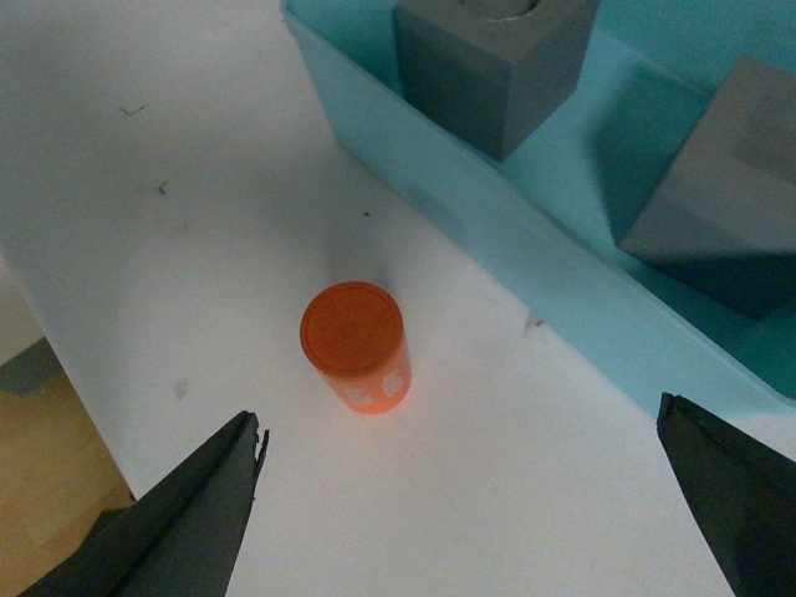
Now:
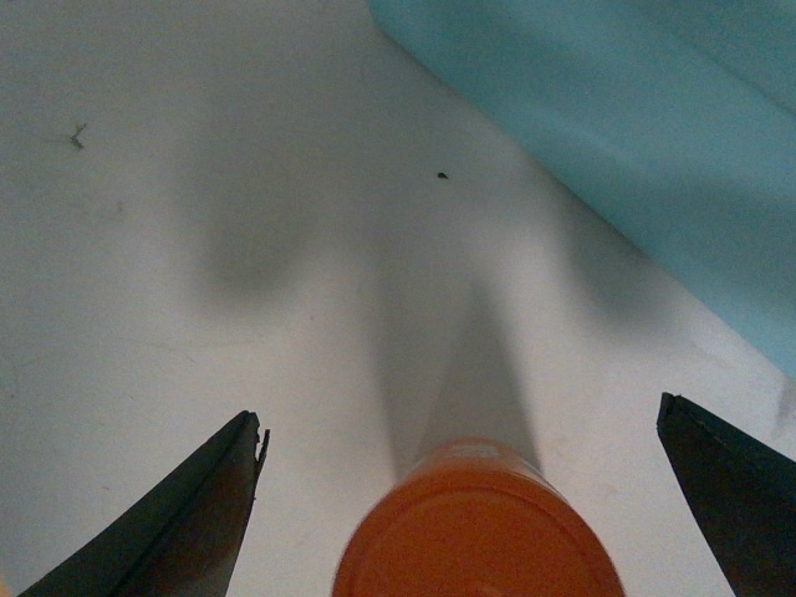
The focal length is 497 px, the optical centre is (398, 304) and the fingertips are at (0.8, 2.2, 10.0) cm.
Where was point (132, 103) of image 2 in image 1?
[195, 172]
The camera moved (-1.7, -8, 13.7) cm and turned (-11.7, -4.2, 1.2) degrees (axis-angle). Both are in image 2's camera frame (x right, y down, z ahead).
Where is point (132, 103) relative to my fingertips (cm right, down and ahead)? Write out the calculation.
Same point in image 1: (195, 172)
Lens distortion: small
Corrected for the turn = (195, 172) rotated by (11.7, 4.2, -1.2) degrees = (219, 65)
Disparity in x = 219 - 132 = 87 px
Pixels from centre = 219 - 398 = -179 px
Depth = (focal length * move right - pixels from centre * move ahead) / disparity = (497 * (-1.7) - (-179) * 13.7) / 87 = (-844.9 - (-2452.3)) / 87 = 1607.4 / 87 = 18.5 cm
Right of the camera ≈ -10.1 cm
Down from the camera ≈ -7.5 cm
From the fingertips = (right, down, depth) - fingertips = (-10.1, -7.5, 18.5) - (0.8, 2.2, 10.0) = (-10.9, -9.7, 8.5) cm
Would closing now pinch that exact spot? no
